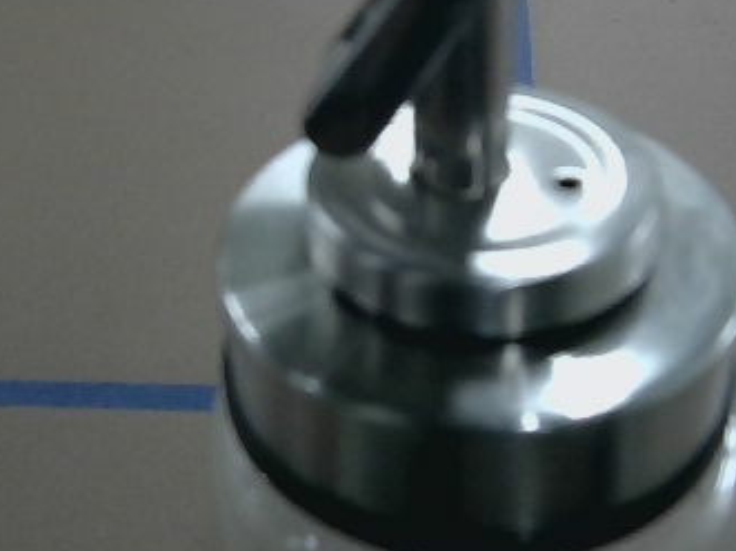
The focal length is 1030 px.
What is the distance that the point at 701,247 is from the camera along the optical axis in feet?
0.322

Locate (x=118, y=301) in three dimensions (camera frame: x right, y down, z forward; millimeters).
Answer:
(-81, 8, 341)

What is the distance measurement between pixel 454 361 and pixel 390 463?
0.010 m

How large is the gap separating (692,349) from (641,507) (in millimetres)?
15

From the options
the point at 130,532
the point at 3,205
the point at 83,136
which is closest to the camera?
the point at 130,532

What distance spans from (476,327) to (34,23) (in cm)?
45.1

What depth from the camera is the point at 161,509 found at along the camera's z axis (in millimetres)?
278

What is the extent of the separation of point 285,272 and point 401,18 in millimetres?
27

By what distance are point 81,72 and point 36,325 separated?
0.160 meters

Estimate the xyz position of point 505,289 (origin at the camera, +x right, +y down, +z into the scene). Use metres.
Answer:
(0.012, 0.001, 0.086)

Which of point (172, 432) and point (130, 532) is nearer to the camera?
point (130, 532)

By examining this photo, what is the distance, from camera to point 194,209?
0.377 metres

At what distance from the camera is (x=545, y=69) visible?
444 mm

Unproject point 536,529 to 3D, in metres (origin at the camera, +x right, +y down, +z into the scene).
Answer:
(0.015, 0.022, 0.090)

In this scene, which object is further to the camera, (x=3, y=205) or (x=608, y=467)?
(x=3, y=205)

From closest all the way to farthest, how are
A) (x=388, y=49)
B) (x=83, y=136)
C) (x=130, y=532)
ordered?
(x=388, y=49), (x=130, y=532), (x=83, y=136)

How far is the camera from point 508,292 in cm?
8.6

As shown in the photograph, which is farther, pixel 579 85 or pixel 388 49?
pixel 579 85

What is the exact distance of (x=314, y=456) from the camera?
0.304 feet

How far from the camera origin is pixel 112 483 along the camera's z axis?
28.5 centimetres

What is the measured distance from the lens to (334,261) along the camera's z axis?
3.64 inches

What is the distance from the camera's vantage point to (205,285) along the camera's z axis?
0.345m
